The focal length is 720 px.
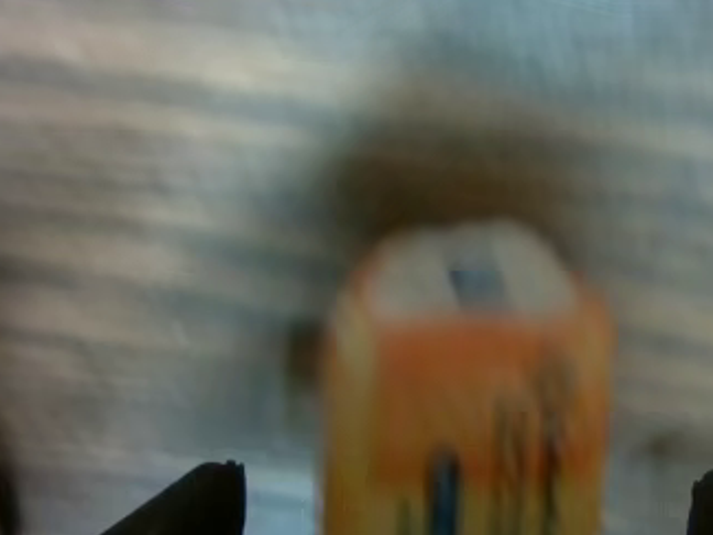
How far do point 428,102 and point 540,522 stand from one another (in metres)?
0.060

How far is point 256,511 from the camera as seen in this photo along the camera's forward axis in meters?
0.120

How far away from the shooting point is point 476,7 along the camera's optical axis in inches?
3.98

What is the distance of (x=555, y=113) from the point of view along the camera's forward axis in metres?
0.102

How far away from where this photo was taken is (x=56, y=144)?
0.115 m

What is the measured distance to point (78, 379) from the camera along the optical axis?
0.121m

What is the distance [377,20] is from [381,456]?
0.063 metres

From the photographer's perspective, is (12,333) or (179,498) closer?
(179,498)

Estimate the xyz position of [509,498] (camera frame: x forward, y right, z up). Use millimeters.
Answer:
(74, 16, -24)

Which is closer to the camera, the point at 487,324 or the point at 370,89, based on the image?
the point at 487,324

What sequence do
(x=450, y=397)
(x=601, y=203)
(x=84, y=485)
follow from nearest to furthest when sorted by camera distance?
(x=450, y=397) → (x=601, y=203) → (x=84, y=485)

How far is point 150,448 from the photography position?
0.121 metres

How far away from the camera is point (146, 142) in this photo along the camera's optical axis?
113 mm

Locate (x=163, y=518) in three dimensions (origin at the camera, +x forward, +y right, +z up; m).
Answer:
(0.081, -0.020, -0.026)

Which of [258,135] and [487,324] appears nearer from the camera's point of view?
[487,324]

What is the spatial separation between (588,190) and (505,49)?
0.079 feet

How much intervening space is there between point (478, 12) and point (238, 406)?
7.1 centimetres

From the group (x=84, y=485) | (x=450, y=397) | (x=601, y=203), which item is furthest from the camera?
(x=84, y=485)

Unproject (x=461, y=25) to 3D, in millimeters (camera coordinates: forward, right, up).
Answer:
(102, 15, 35)

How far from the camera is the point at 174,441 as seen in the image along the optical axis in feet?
0.394

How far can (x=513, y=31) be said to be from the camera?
3.97 inches
